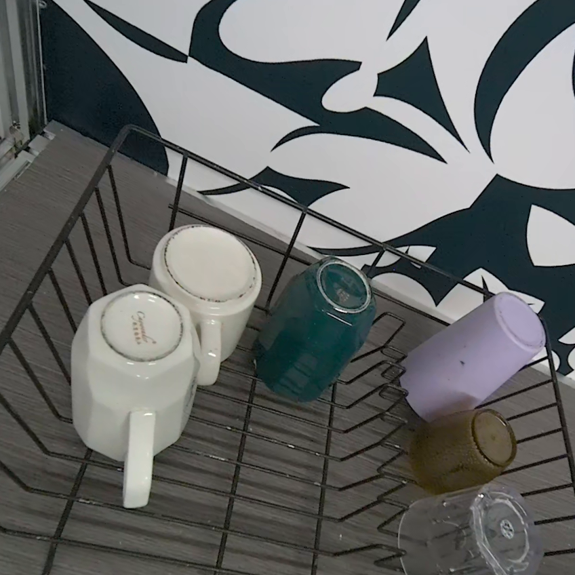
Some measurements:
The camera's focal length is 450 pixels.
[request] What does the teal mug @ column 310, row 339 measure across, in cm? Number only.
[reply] 7.4
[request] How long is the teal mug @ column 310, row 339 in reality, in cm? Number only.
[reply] 12.5
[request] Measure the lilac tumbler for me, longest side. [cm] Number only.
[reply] 14.2
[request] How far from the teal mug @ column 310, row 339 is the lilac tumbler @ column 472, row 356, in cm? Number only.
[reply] 15.7
